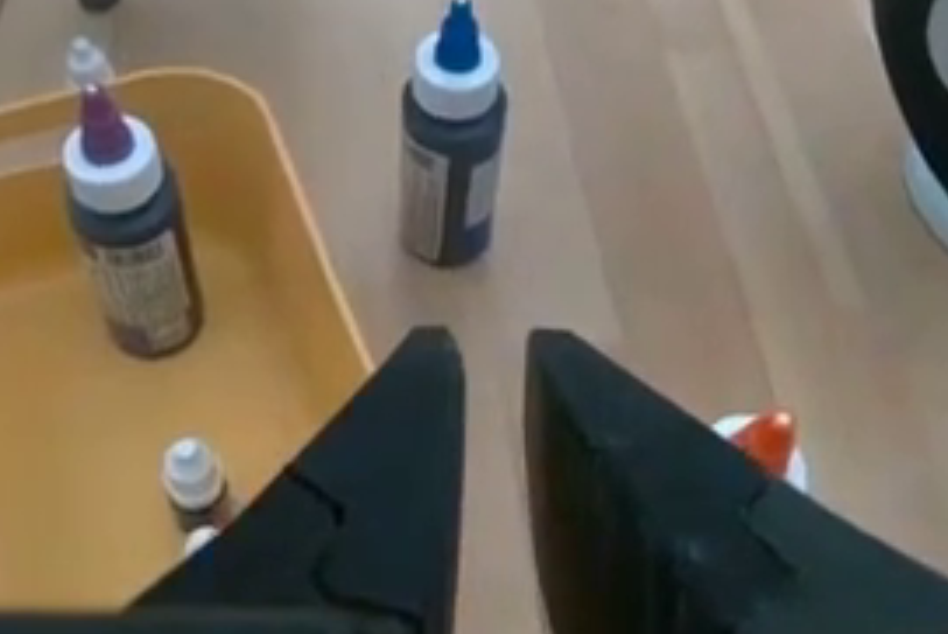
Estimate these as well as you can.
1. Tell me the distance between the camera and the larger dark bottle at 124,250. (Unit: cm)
Approx. 35.1cm.
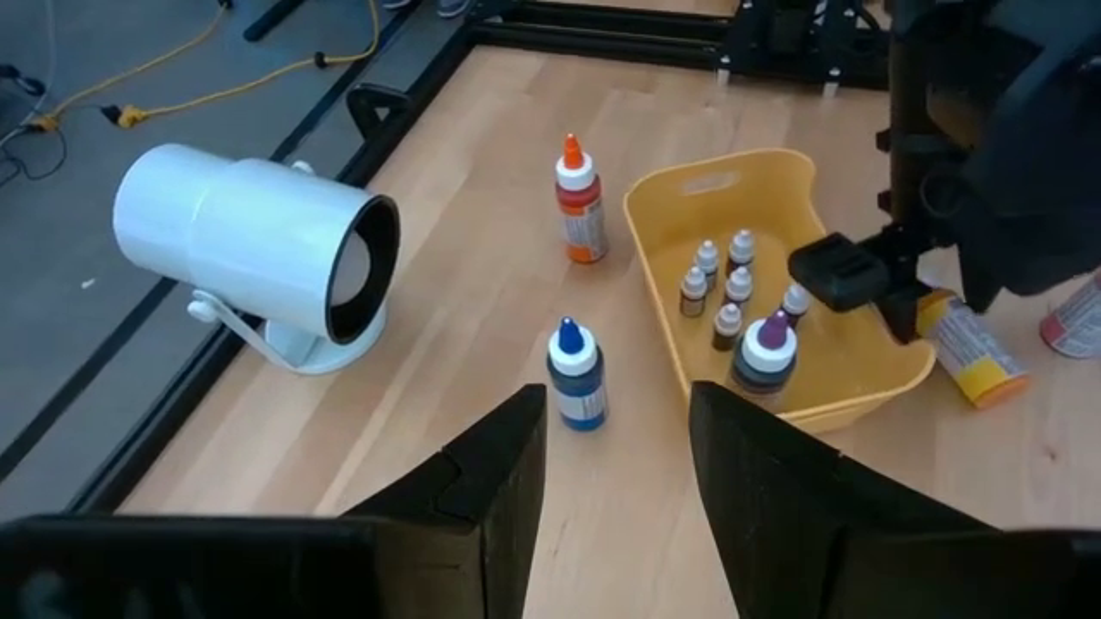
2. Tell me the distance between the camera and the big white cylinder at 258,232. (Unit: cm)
Approx. 33.7cm.
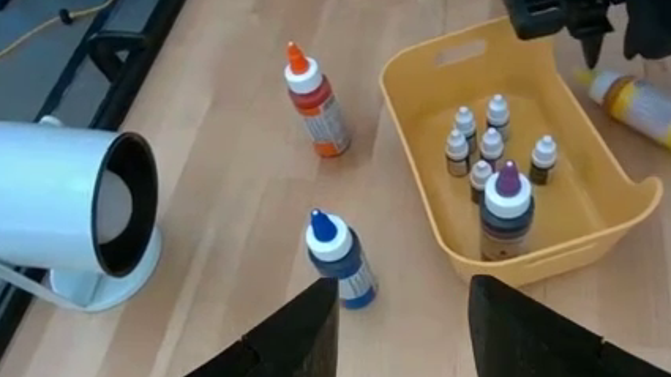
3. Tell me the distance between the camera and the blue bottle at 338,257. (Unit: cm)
Approx. 32.5cm.
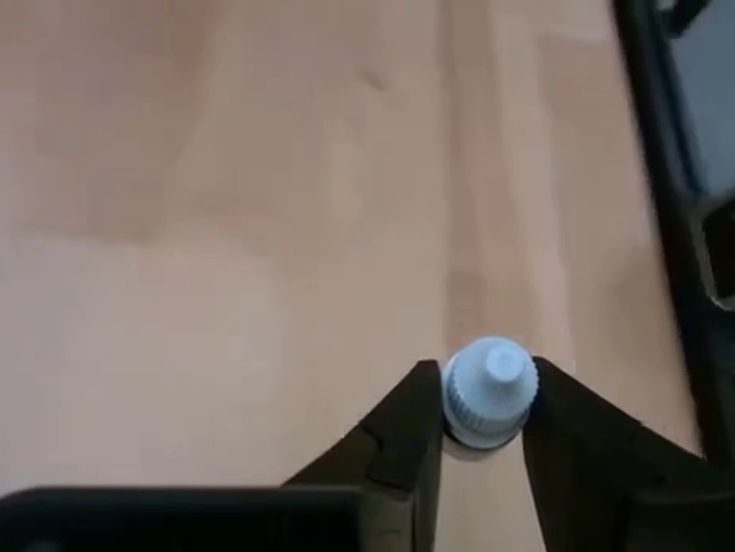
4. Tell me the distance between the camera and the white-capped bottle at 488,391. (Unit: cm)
Approx. 8.6cm.
